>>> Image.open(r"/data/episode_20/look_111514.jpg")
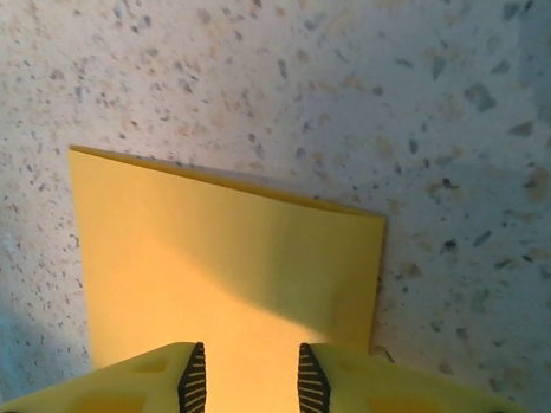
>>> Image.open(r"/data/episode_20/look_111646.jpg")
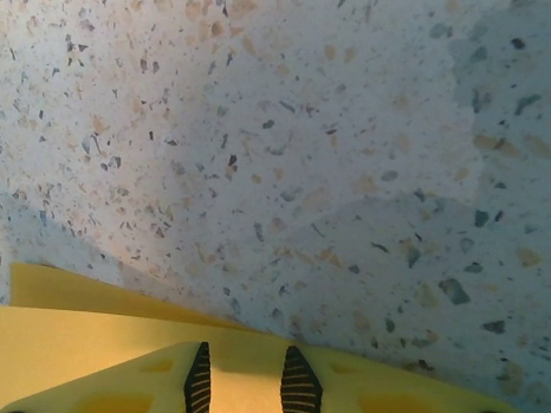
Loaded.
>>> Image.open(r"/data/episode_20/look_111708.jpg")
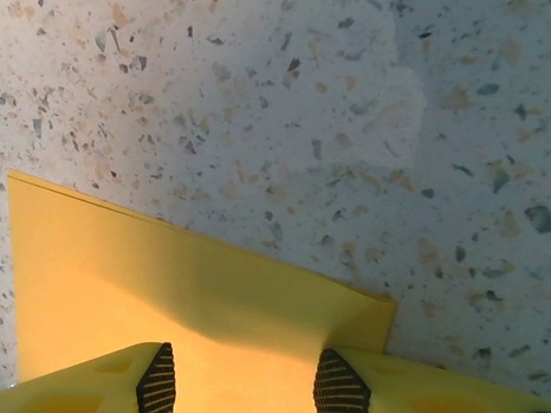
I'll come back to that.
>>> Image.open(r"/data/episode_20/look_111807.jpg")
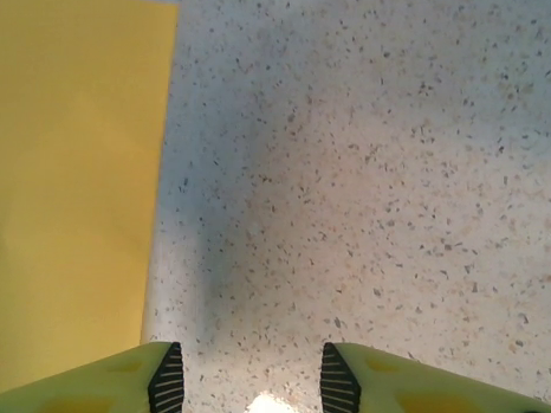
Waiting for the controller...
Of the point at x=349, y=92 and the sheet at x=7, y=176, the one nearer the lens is the sheet at x=7, y=176.
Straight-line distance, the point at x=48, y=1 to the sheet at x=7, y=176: 2.5 inches.
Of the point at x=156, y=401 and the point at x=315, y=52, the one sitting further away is the point at x=315, y=52.
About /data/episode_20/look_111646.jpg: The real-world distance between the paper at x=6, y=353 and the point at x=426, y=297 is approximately 5.1 inches.
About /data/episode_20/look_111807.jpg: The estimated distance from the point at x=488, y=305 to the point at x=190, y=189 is 7.4 inches.
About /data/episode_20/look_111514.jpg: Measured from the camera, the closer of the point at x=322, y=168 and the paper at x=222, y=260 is the point at x=322, y=168.
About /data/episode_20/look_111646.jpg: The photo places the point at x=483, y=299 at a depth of 2.9 inches.
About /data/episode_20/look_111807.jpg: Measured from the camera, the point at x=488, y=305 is 8.3 inches away.
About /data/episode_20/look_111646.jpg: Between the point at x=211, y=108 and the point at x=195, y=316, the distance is 1.8 inches.
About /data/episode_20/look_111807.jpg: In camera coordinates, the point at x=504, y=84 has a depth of 8.6 inches.
